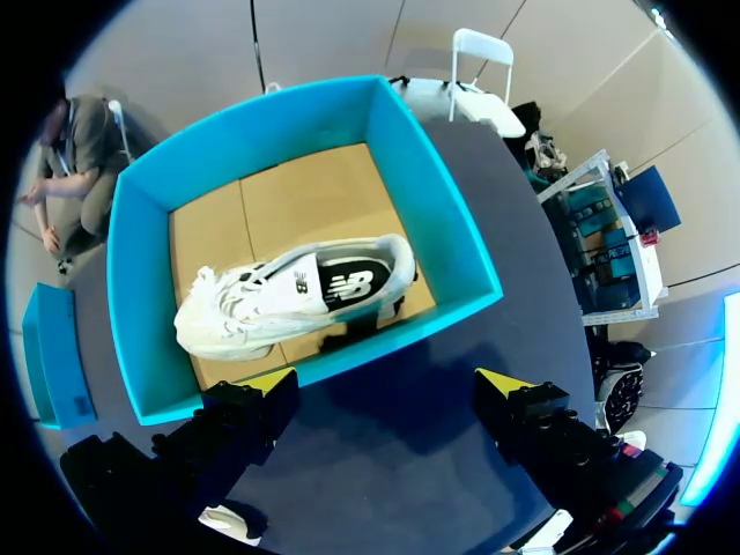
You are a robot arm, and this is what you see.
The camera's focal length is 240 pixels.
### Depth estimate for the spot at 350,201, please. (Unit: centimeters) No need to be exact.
About 33 cm

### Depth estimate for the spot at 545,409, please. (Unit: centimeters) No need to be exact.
About 6 cm

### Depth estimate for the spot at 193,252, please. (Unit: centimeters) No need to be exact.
About 27 cm

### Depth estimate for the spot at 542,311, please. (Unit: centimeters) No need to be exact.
About 37 cm

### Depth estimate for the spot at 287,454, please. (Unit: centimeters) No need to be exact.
About 25 cm

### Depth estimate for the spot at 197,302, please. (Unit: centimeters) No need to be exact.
About 20 cm

